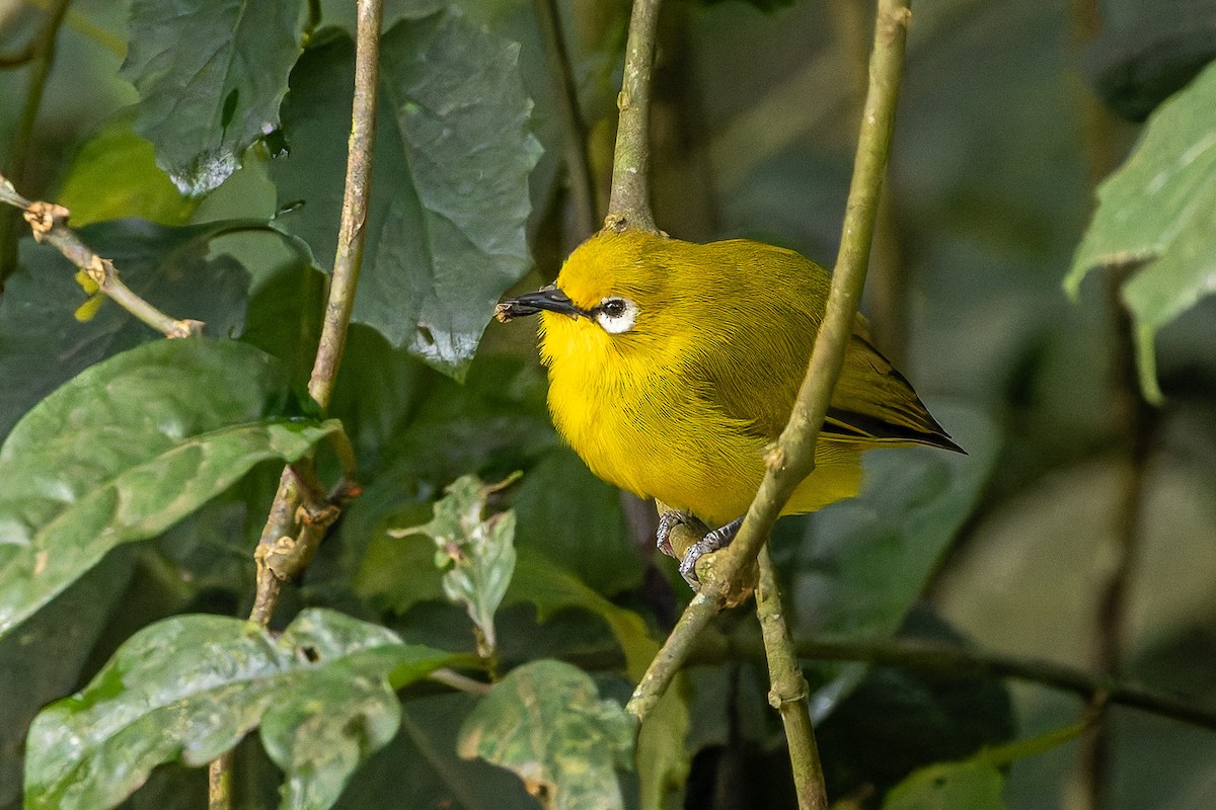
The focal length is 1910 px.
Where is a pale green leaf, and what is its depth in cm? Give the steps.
Location: (472, 549)
Edge pixels: (460, 477), (490, 649)
Size in pixels = sqrt((490 - 460)**2 + (649 - 477)**2) = 175 px
True size ~ 3.0 cm
Distance from the camera = focal length * true size / size in pixels = 1910 * 3.0 / 175 = 32.7 cm
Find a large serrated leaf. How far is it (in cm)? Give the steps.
Location: (418, 178)
Edge pixels: (399, 25), (446, 372)
Size in pixels = sqrt((446 - 399)**2 + (372 - 25)**2) = 350 px
True size ~ 6.6 cm
Distance from the camera = focal length * true size / size in pixels = 1910 * 6.6 / 350 = 36.0 cm
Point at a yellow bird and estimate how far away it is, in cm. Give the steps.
Location: (705, 376)
Edge pixels: (501, 303), (957, 449)
Size in pixels = sqrt((957 - 501)**2 + (449 - 303)**2) = 479 px
True size ~ 10.2 cm
Distance from the camera = focal length * true size / size in pixels = 1910 * 10.2 / 479 = 40.7 cm
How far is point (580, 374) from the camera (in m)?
0.410
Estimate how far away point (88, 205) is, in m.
0.412
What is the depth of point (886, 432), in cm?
41.2
